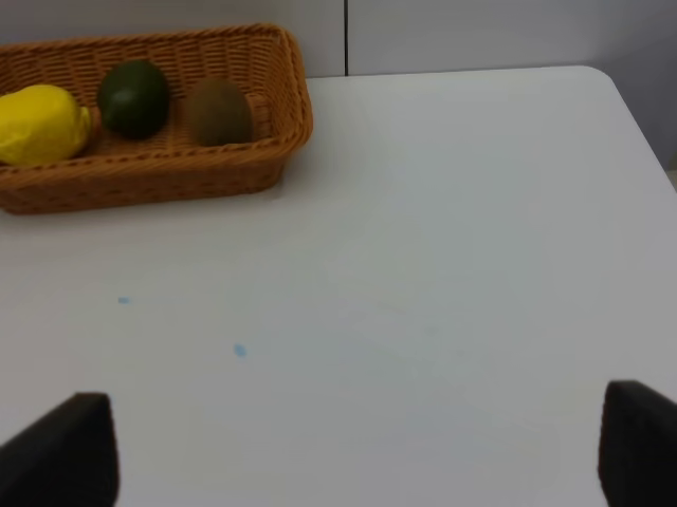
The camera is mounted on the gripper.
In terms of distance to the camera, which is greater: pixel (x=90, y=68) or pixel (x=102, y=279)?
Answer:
Pixel (x=90, y=68).
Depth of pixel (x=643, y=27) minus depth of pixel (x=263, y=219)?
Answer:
125 mm.
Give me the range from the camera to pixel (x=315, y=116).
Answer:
639 mm.
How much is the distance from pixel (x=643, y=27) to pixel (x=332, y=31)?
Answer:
322 mm.
